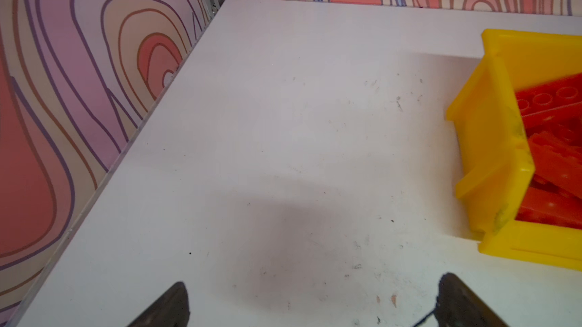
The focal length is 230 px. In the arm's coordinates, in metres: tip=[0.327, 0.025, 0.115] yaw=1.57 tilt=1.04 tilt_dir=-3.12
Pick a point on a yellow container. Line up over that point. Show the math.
Yellow container: pixel (526, 60)
Going straight down, the gripper lands at: (299, 312)
Offset right in the picture ≈ 0.223 m
Offset up in the picture ≈ 0.186 m
Picture right, in the arm's axes = (cos(yaw), sin(yaw)) = (cos(1.57), sin(1.57)) = (0.001, 1.000)
Picture up, in the arm's axes = (-sin(yaw), cos(yaw)) = (-1.000, 0.001)
Move = offset right × picture right + offset up × picture up = 0.223 × (0.001, 1.000) + 0.186 × (-1.000, 0.001) = (-0.186, 0.223) m
New position = tip + move = (0.327, 0.025) + (-0.186, 0.223) = (0.141, 0.248) m
Length of the move = √((-0.186)² + 0.223²) = 0.290 m
Lined up to begin with (within 0.02 m)? 0.290 ≥ 0.02, so no
